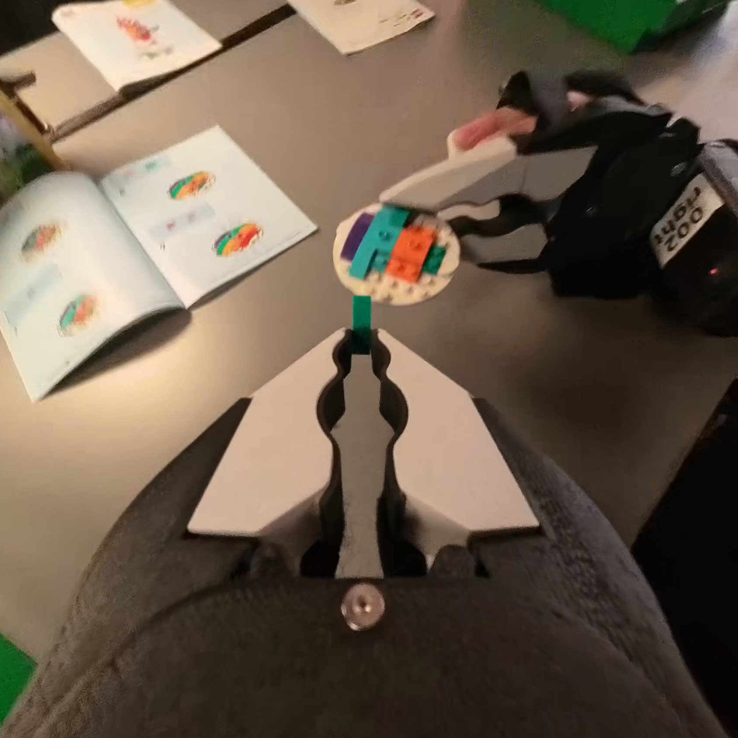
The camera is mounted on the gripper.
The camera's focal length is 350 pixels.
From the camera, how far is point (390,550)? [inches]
Somewhere near 8.2 in.
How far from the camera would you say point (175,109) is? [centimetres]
Somewhere near 35.7 cm.
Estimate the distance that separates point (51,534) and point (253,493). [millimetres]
My estimate is 233 mm.
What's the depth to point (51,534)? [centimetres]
Estimated at 21.1 cm.
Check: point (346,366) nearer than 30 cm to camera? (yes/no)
Yes.
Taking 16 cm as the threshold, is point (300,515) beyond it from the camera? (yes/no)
No.
